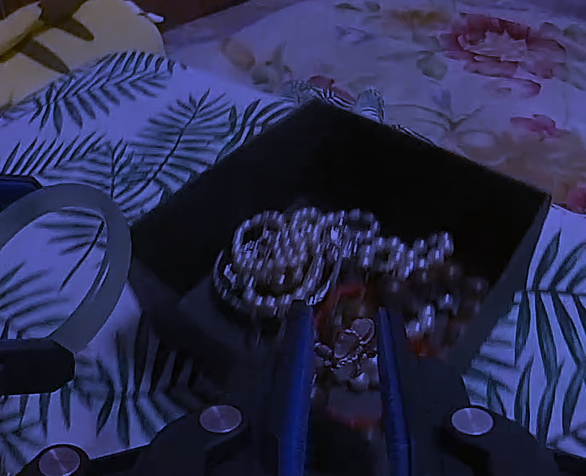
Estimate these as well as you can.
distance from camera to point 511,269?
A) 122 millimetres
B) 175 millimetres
B
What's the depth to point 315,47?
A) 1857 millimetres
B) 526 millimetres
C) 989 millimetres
C
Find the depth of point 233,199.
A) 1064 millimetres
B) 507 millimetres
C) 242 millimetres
C
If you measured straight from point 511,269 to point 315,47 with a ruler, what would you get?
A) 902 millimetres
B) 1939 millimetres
A
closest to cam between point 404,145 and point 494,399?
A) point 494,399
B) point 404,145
A
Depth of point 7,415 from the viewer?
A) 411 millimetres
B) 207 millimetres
B
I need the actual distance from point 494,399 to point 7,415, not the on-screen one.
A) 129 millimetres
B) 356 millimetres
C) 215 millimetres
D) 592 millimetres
C
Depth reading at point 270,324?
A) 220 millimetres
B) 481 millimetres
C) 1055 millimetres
A
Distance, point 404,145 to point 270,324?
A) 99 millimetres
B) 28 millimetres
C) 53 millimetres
A
